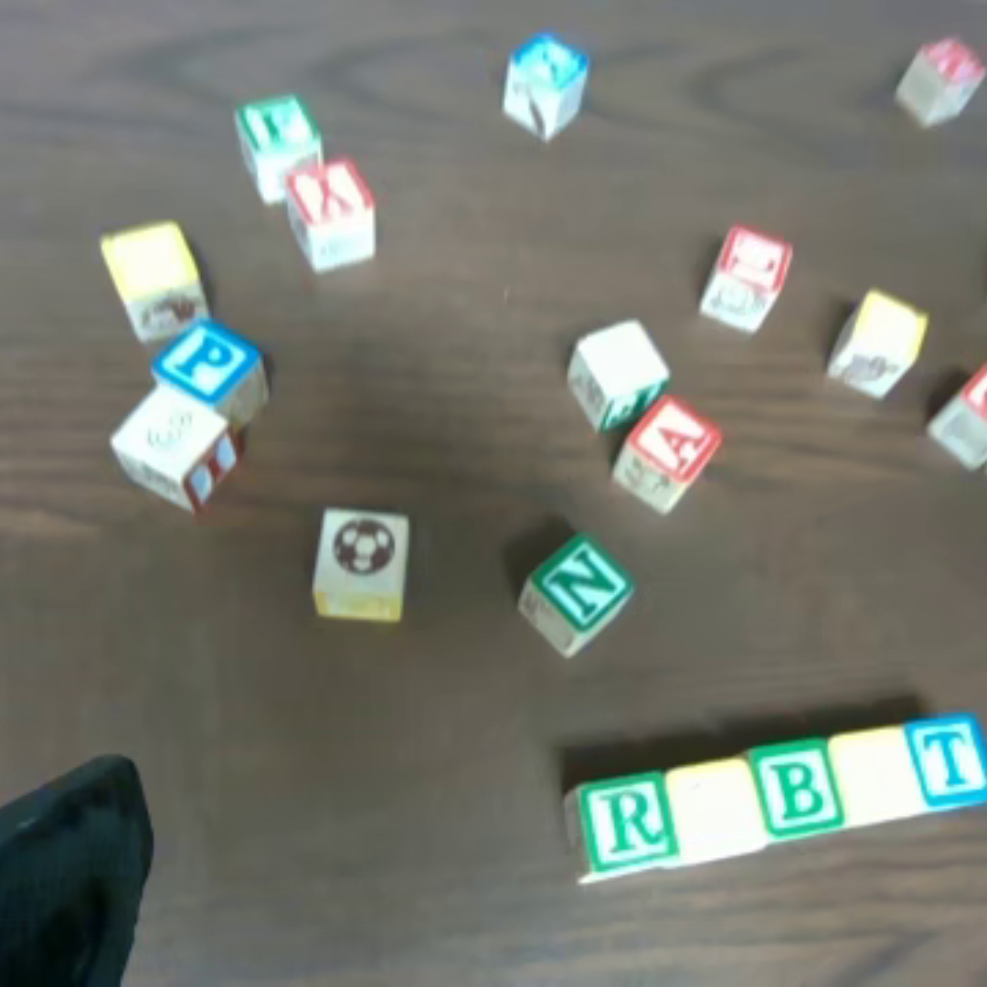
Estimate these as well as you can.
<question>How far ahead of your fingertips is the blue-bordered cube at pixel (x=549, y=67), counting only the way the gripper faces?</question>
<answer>Roughly 41.4 centimeters ahead of the tips.</answer>
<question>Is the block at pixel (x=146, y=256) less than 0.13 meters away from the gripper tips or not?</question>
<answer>No.</answer>
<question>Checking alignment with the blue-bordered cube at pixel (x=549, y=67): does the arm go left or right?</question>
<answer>It's left for the blue-bordered cube at pixel (x=549, y=67).</answer>
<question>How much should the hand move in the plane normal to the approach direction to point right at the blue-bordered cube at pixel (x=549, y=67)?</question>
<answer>It's 1.0 centimeters left and 6.9 centimeters up.</answer>
